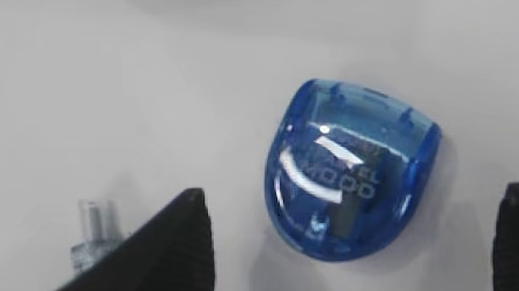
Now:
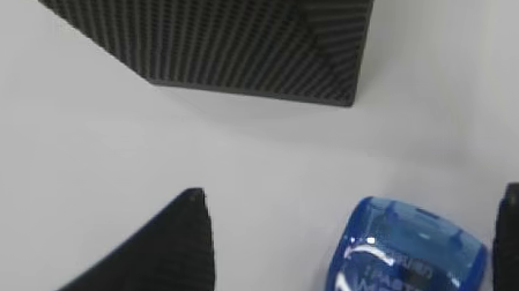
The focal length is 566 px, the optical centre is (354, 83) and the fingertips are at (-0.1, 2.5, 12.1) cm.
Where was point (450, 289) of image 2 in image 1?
[398, 165]
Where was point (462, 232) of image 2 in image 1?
[412, 110]
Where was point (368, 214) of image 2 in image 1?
[311, 97]
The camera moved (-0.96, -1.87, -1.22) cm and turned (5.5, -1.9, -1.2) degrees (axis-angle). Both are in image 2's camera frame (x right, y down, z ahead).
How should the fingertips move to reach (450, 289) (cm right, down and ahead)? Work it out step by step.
In image 1: (398, 165)
Lens distortion: small
Corrected for the turn = (398, 165) rotated by (-5.5, 1.9, 1.2) degrees = (416, 223)
Shift in y = 223 - 289 = -66 px
Pixels from centre = 223 - 83 = 140 px
Depth = (focal length * move down - pixels from centre * move ahead) / shift = (566 * (-1.87) - 140 * (-1.22)) / (-66) = (-1058.42 - (-170.8)) / (-66) = -887.62 / (-66) = 13.4 cm
Right of the camera = (x - centre x) * depth / focal length = (450 - 354) * 13.4 / 566 = 2.3 cm
Down from the camera = (y - centre y) * depth / focal length = (289 - 83) * 13.4 / 566 = 4.9 cm
From the fingertips = (right, down, depth) - fingertips = (2.3, 4.9, 13.4) - (-0.1, 2.5, 12.1) = (2.4, 2.4, 1.3) cm
If I closed now, would that point be between the fingertips? no
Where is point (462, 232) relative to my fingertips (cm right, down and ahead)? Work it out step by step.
In image 1: (412, 110)
Lens distortion: small
Corrected for the turn = (412, 110) rotated by (-5.5, 1.9, 1.2) degrees = (431, 167)
Shift in y = 167 - 232 = -65 px
Pixels from centre = 167 - 83 = 84 px
Depth = (focal length * move down - pixels from centre * move ahead) / shift = (566 * (-1.87) - 84 * (-1.22)) / (-65) = (-1058.42 - (-102.48)) / (-65) = -955.94 / (-65) = 14.7 cm
Right of the camera = (x - centre x) * depth / focal length = (462 - 354) * 14.7 / 566 = 2.8 cm
Down from the camera = (y - centre y) * depth / focal length = (232 - 83) * 14.7 / 566 = 3.9 cm
From the fingertips = (right, down, depth) - fingertips = (2.8, 3.9, 14.7) - (-0.1, 2.5, 12.1) = (2.9, 1.4, 2.6) cm
If I closed now, would that point be between the fingertips? no
